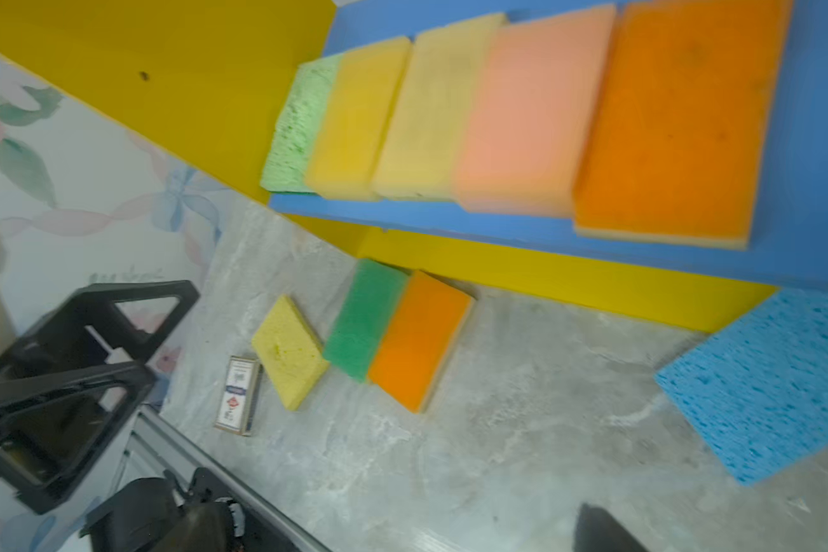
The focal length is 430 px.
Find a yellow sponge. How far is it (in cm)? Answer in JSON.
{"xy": [426, 130], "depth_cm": 28.0}
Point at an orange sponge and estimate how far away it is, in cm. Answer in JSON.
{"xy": [435, 307], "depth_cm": 41.1}
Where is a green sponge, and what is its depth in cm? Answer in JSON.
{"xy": [375, 291], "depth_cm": 46.0}
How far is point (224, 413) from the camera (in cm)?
55.2
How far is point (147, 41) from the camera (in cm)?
30.5
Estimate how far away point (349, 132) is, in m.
0.319
